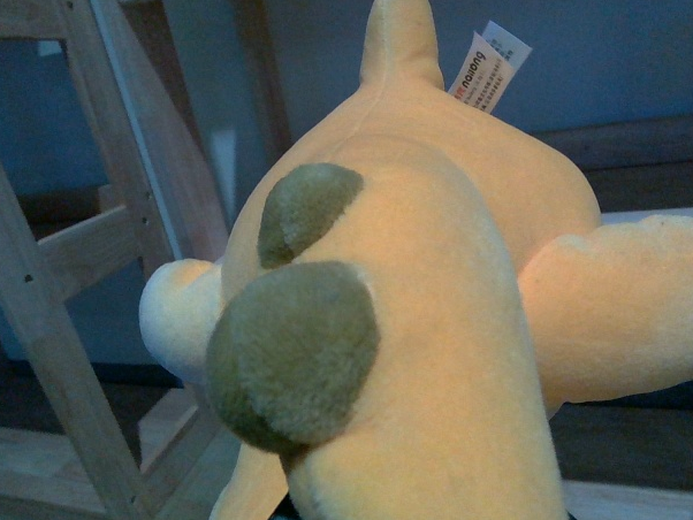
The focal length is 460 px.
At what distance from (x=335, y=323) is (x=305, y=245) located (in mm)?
17

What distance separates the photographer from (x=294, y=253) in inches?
2.63

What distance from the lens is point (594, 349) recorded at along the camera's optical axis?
0.360ft

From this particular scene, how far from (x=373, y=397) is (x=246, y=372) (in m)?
0.015

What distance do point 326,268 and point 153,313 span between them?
123mm

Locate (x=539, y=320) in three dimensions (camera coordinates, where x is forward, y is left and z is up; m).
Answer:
(0.112, -0.047, -0.015)

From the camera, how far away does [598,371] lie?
4.35 inches

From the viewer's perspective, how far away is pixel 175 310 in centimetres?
15.7

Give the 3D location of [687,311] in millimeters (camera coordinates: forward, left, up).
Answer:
(106, -80, -12)

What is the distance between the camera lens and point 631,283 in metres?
0.109

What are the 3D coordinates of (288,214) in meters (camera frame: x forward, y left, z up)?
(0.067, 0.008, 0.007)

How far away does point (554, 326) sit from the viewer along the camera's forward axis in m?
0.111

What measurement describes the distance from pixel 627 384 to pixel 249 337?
0.103 meters

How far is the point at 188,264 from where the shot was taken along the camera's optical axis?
17.3cm

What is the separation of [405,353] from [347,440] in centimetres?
1.2

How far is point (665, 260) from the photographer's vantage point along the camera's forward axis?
0.110m

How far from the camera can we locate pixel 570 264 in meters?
0.114
